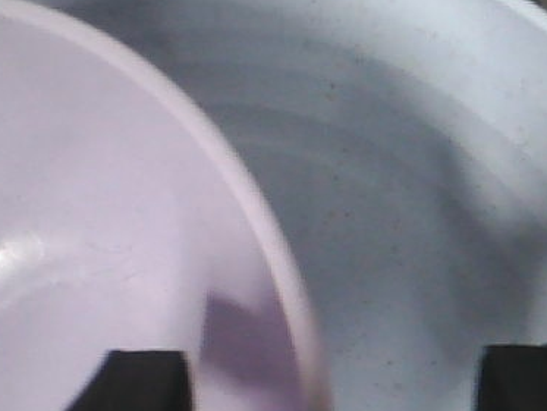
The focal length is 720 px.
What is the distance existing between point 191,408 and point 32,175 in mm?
62

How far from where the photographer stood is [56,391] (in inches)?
6.04

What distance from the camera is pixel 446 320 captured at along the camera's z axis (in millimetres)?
150

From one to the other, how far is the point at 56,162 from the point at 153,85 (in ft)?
0.140

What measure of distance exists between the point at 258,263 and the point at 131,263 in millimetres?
49

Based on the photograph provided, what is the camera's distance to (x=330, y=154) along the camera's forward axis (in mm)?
153

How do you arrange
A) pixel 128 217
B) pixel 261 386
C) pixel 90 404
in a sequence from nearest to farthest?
pixel 90 404 → pixel 261 386 → pixel 128 217

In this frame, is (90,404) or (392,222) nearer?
(90,404)

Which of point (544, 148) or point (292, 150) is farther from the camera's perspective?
point (292, 150)

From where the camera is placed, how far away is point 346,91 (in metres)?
0.148

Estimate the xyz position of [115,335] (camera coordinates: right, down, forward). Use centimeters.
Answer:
(-3.2, 2.6, 15.0)

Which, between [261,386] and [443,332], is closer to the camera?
[261,386]

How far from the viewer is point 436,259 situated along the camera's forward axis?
0.151 metres

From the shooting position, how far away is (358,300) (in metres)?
0.156

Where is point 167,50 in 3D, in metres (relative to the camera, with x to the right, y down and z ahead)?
(-0.022, -0.033, 0.157)

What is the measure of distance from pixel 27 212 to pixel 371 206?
70 millimetres

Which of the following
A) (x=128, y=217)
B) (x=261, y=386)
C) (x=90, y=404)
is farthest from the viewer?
(x=128, y=217)

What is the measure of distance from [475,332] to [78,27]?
0.318ft

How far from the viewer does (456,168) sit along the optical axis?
0.483 ft

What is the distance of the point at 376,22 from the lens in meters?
0.141

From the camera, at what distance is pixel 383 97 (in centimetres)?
14.8

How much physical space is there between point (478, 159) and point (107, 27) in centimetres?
8.2

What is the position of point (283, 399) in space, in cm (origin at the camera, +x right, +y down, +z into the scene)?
(0.2, 3.0, 11.0)
